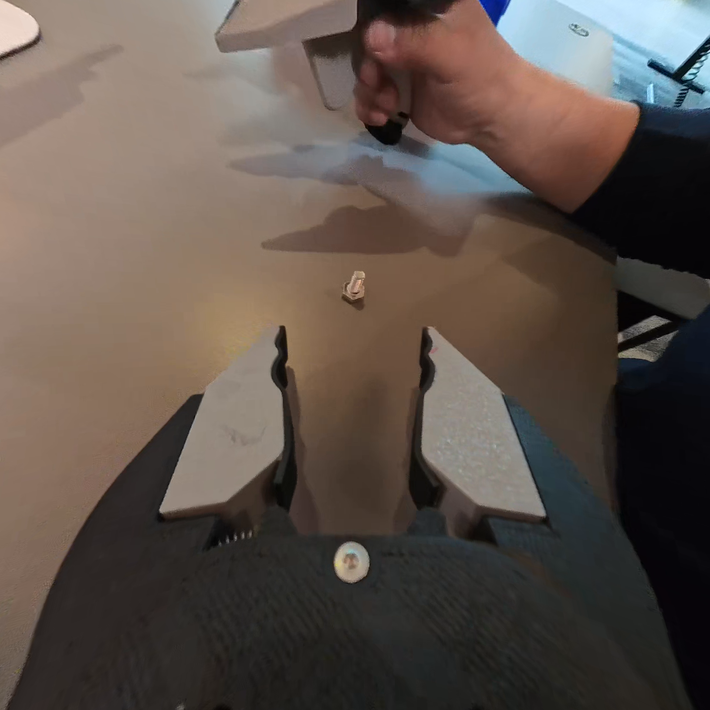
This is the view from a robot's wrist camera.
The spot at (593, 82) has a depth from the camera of 0.41 m.
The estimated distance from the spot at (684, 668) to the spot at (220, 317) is 0.30 m.
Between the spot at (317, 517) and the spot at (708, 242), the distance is 0.36 m.
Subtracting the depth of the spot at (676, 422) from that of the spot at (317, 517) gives -0.03 m.
